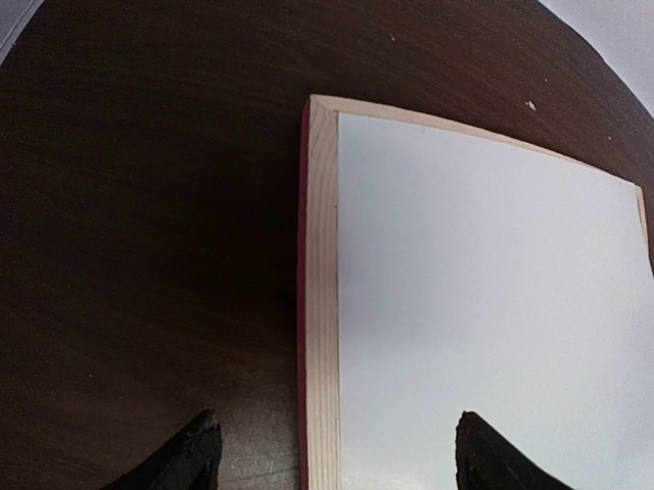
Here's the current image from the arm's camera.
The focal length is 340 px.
What is the direct line distance between pixel <545, 382> and pixel <568, 261>?
(A) 2.2 inches
(B) 1.3 inches
(C) 0.8 inches
(D) 3.6 inches
Answer: D
Is pixel <545, 382> nearer to the point the photo was taken from than pixel <150, 200>?
(A) No
(B) Yes
Answer: A
Please verify whether the lens is less than 3 inches from pixel <304, 96>.
(A) No
(B) Yes
Answer: A
Which one is closer up, pixel <539, 173> or pixel <93, 386>?
(A) pixel <539, 173>
(B) pixel <93, 386>
Answer: B
Say whether pixel <314, 230> is located less than 3 inches from the camera that shot this.
(A) Yes
(B) No
Answer: B
Looking at this photo, what's the depth of pixel <568, 261>?
(A) 8.6 inches
(B) 2.0 inches
(C) 4.1 inches
Answer: A
